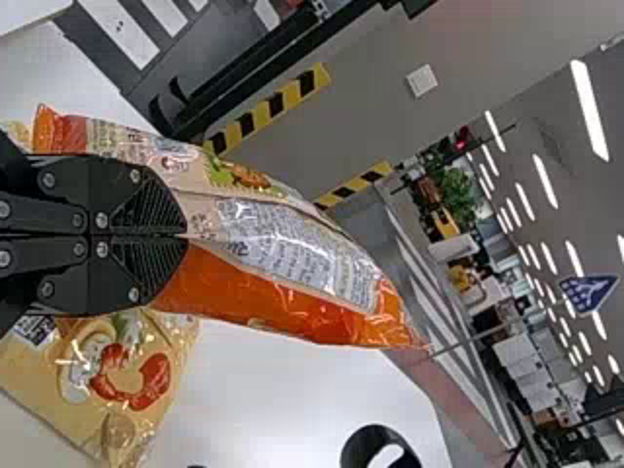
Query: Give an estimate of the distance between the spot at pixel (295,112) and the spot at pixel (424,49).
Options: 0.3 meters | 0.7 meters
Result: 0.7 meters
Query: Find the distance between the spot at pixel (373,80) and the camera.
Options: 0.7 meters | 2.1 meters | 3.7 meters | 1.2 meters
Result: 2.1 meters
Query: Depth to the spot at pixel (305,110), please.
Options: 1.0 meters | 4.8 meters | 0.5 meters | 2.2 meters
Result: 2.2 meters
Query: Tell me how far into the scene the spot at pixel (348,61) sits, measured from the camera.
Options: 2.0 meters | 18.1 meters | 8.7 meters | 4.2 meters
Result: 2.0 meters
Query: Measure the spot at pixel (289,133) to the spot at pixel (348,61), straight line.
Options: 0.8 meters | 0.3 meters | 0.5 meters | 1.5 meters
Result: 0.5 meters
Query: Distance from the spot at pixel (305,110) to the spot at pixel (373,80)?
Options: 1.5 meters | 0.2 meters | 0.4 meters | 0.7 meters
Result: 0.4 meters
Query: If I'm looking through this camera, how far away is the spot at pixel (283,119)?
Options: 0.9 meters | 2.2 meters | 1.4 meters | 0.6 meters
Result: 2.2 meters
